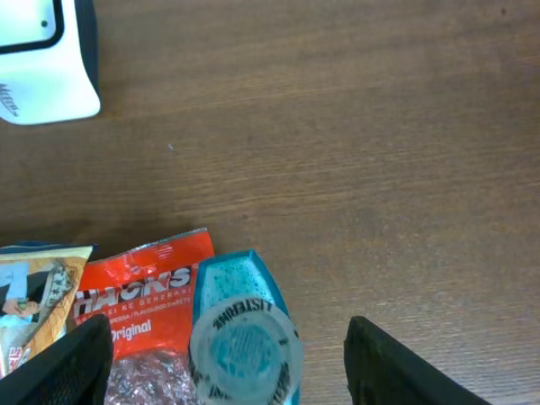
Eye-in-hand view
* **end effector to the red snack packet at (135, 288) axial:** 13.0 cm
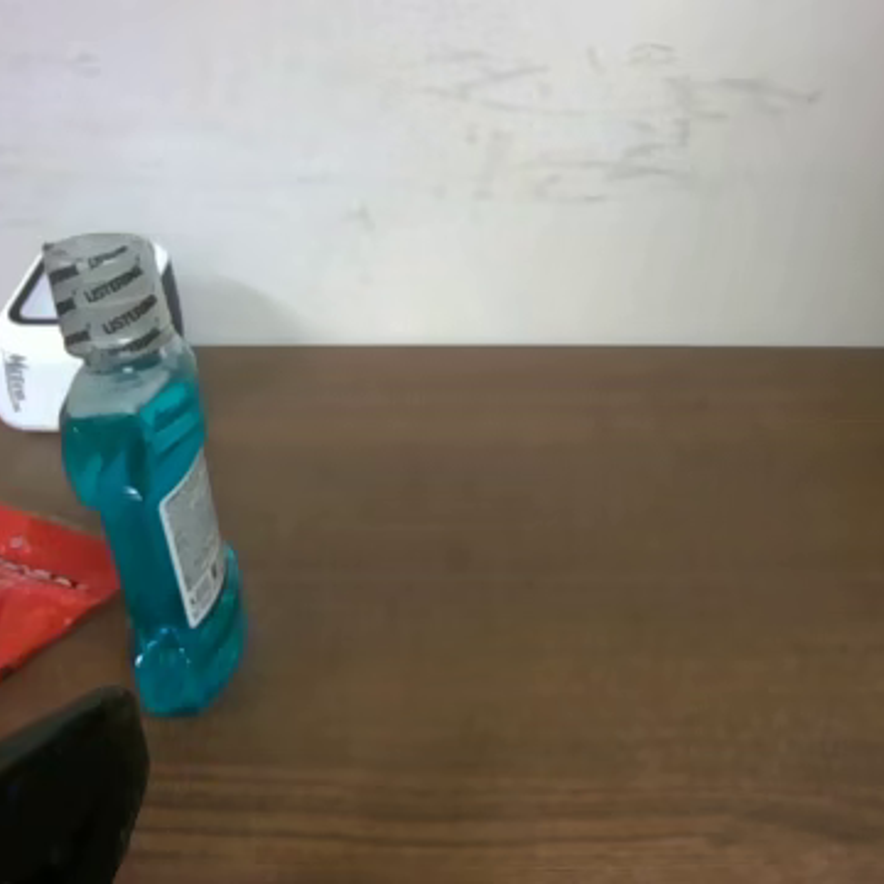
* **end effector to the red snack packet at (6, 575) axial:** 19.9 cm
